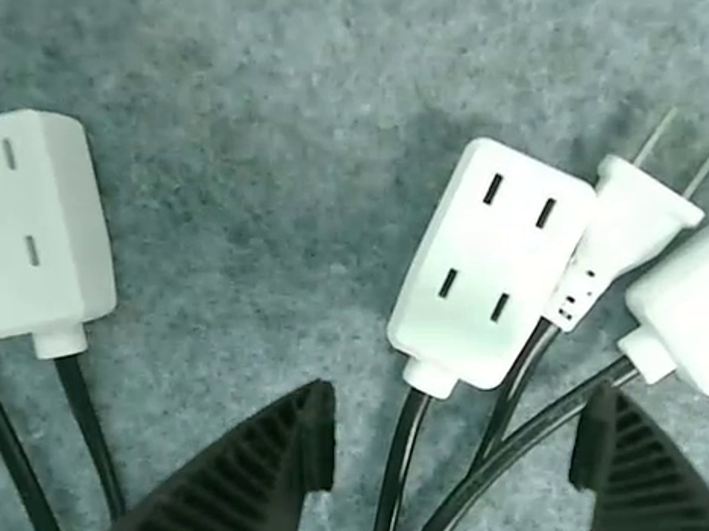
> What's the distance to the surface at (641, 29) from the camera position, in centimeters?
15.0 cm.
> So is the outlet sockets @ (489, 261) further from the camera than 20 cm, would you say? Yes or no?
No.
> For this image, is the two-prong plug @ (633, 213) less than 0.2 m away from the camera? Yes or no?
Yes.
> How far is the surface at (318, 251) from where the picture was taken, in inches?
6.5 in.
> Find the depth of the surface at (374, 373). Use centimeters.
16.6 cm.
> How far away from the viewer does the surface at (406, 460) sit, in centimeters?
15.9 cm.
